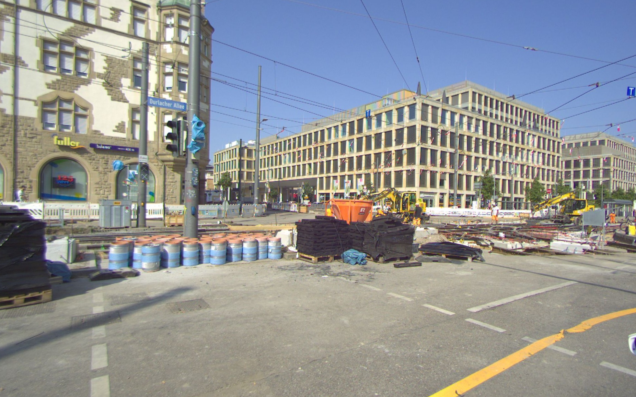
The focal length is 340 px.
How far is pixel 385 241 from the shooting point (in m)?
8.09

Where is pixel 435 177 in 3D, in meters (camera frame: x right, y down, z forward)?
(21.49, -3.60, 61.71)

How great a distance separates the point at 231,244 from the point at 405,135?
57159 mm

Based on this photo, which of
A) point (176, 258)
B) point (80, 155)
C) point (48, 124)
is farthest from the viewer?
point (48, 124)

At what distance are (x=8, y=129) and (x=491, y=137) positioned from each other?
7671 cm

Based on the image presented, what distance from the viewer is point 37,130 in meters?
21.5

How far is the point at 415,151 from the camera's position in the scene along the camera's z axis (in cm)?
5849

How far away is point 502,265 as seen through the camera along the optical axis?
7798mm

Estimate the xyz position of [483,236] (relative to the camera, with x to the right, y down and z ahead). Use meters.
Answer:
(8.02, 1.76, 16.39)

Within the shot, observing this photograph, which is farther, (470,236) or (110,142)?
(110,142)

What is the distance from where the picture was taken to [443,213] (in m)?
43.7

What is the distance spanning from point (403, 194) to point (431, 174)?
31737 mm

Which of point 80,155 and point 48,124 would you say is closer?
point 80,155

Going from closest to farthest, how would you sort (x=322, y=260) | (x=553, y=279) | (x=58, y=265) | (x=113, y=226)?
(x=58, y=265) → (x=553, y=279) → (x=322, y=260) → (x=113, y=226)

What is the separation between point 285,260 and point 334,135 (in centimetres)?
7173

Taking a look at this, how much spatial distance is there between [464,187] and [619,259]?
61810mm

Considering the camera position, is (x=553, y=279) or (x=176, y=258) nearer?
(x=553, y=279)

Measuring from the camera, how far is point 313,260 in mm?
7989

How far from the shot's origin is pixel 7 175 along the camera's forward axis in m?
20.7

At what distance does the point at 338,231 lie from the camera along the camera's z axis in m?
8.56

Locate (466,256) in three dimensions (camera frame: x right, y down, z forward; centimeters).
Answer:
(384, 144, 871)

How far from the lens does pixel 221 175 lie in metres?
65.9

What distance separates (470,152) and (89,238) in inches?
2712
